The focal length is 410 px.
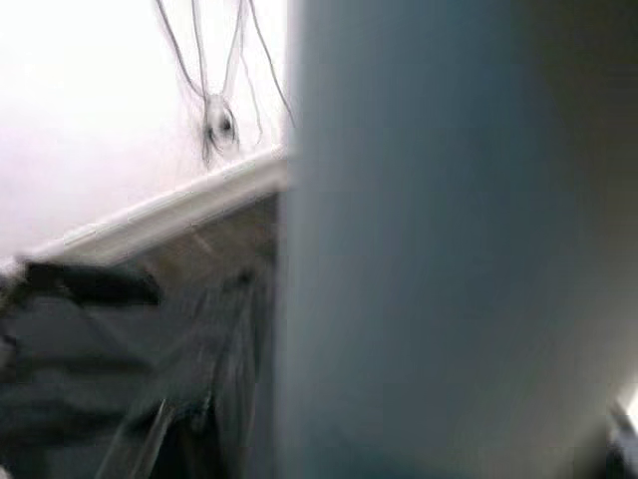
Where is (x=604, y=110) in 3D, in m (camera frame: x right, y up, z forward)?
(0.025, 0.011, 0.035)

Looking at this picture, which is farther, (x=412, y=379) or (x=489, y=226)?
(x=412, y=379)

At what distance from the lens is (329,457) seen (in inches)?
2.54

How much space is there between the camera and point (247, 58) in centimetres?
99.7

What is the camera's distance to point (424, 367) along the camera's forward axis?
0.066m

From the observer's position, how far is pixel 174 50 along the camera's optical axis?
0.837 metres

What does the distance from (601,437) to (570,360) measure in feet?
0.040

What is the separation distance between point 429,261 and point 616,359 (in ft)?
0.104

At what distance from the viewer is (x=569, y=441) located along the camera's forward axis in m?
0.063

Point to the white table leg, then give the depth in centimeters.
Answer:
(450, 240), 4.4 centimeters

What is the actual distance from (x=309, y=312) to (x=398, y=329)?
1.5 centimetres

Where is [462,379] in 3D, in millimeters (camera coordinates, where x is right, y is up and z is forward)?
(20, -20, 56)

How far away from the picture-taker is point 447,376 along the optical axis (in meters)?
0.065

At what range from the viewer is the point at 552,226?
0.054 metres

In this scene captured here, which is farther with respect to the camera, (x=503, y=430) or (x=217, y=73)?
(x=217, y=73)

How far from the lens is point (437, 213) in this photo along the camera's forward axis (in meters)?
0.041
